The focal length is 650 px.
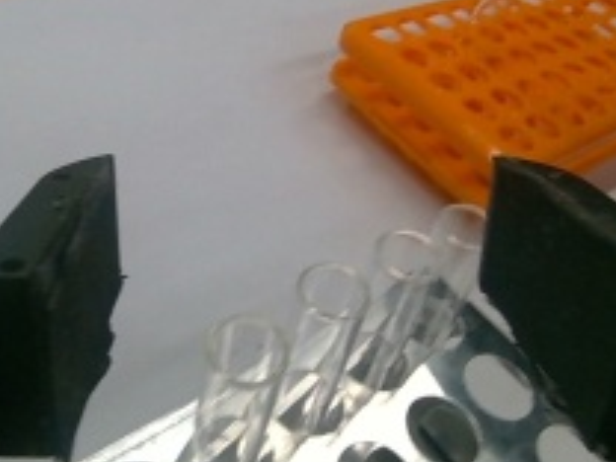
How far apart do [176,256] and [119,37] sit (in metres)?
0.17

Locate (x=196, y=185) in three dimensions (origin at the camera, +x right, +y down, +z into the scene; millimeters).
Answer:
(-53, -22, 300)

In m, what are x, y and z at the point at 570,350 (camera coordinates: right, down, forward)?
(0.034, 0.015, 0.089)

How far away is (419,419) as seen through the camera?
16.3 cm

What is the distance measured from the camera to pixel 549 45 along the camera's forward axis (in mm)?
380

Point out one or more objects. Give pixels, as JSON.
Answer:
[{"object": "clear test tubes", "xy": [321, 330]}]

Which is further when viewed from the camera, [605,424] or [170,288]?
[170,288]

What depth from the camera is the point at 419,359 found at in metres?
0.17

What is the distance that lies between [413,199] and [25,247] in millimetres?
276

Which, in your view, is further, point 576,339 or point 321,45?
point 321,45

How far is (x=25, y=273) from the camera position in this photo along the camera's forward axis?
0.07m

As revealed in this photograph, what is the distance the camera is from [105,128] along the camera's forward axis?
1.010ft

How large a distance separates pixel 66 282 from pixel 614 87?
0.36 metres

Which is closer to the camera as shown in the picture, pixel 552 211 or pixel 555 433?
pixel 552 211

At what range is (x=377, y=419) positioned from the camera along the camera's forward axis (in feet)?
0.52

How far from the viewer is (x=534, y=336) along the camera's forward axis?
9.7 cm

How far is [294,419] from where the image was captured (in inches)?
6.01

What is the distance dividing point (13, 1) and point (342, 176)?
0.22 meters
